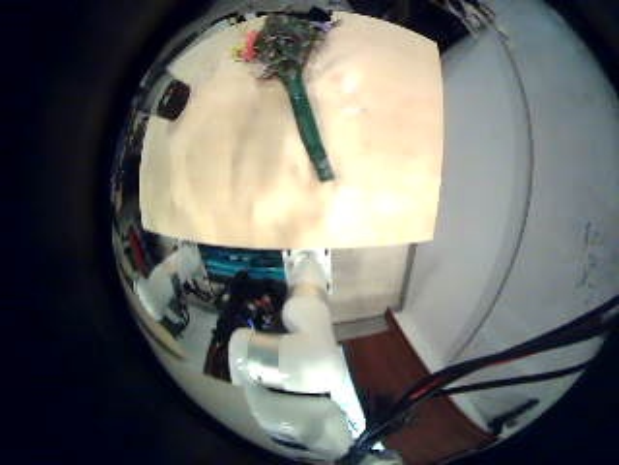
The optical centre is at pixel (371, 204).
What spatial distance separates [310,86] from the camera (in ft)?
0.87

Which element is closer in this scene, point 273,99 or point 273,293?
point 273,99

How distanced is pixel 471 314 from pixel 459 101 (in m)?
1.37

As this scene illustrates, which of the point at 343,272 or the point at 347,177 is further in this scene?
the point at 343,272

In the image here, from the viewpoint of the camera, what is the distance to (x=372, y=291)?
1.27 metres

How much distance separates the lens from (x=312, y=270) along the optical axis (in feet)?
1.03

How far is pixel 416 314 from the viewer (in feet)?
3.73

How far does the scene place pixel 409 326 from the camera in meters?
1.15

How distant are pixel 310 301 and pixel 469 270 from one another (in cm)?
88.0

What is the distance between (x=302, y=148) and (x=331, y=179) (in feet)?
0.32

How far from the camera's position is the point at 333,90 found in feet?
0.93

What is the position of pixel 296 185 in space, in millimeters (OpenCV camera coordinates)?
(-167, -44, 300)

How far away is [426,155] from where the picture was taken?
1.280ft

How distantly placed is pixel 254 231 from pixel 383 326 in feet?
5.35

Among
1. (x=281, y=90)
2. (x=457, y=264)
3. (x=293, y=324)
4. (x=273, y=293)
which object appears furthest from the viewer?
(x=457, y=264)

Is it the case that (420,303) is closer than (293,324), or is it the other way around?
(293,324)

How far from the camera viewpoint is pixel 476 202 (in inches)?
27.76

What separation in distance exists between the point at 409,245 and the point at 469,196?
720 mm

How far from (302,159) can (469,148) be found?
0.90m

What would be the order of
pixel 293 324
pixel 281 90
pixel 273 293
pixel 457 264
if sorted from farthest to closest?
pixel 457 264, pixel 273 293, pixel 281 90, pixel 293 324

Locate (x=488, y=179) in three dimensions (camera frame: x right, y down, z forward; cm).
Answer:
(62.0, -13.5, 63.2)

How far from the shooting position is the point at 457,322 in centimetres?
70.7

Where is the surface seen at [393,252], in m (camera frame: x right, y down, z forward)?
(0.197, 0.429, 1.250)
